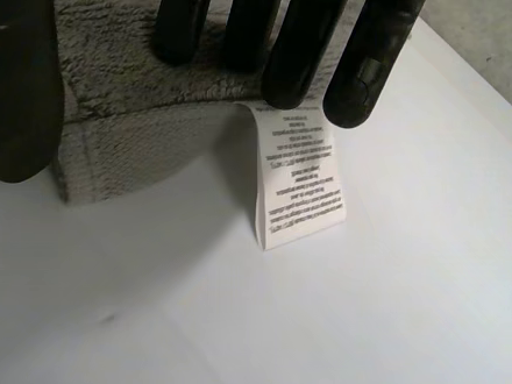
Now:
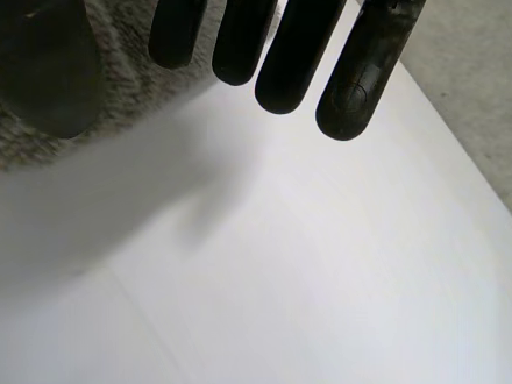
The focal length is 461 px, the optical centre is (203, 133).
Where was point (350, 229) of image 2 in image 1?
[438, 215]
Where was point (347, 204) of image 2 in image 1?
[426, 185]
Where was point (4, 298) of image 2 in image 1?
[0, 377]
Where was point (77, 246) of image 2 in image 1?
[104, 280]
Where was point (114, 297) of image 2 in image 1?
[167, 348]
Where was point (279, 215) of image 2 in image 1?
[356, 208]
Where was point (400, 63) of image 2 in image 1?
[434, 33]
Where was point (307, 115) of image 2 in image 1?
hidden
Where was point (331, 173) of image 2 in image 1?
[399, 152]
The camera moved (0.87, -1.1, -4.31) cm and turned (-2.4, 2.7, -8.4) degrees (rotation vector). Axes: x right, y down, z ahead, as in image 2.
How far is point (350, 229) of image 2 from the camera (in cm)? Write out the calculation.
Match in image 1: (438, 215)
Lens distortion: small
With the camera's turn undone = (438, 215) rotated by (2.4, -2.7, 8.4) degrees = (397, 225)
Parallax in x = 397 − 350 = 47 px
Pixels from centre = 397 − 203 = 194 px
Depth = (focal length × move right − pixels from centre × move ahead) / parallax = (461 × 0.87 − 194 × (-4.31)) / 47 = (401.07 − (-836.14)) / 47 = 1237.21 / 47 = 26.3 cm
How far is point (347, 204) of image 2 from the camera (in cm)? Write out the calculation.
Match in image 1: (426, 185)
Lens distortion: small
With the camera's turn undone = (426, 185) rotated by (2.4, -2.7, 8.4) degrees = (391, 194)
Parallax in x = 391 − 347 = 44 px
Pixels from centre = 391 − 203 = 188 px
Depth = (focal length × move right − pixels from centre × move ahead) / parallax = (461 × 0.87 − 188 × (-4.31)) / 44 = (401.07 − (-810.28)) / 44 = 1211.35 / 44 = 27.5 cm
